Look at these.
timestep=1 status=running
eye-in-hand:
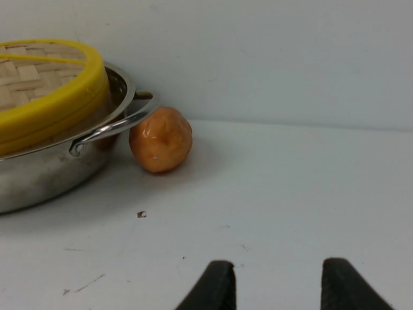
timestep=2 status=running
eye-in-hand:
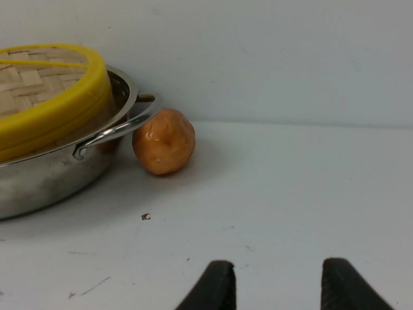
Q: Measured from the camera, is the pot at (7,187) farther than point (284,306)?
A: yes
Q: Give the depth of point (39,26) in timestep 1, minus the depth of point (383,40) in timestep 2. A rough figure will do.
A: 0.09 metres
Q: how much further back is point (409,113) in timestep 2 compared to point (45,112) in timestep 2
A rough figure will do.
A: about 0.13 metres
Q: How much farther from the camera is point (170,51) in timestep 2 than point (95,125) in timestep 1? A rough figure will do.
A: 0.15 metres
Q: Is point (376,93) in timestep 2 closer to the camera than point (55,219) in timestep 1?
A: no
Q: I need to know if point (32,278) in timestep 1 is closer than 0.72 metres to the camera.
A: yes
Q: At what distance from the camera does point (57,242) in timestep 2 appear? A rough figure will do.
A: about 0.42 metres
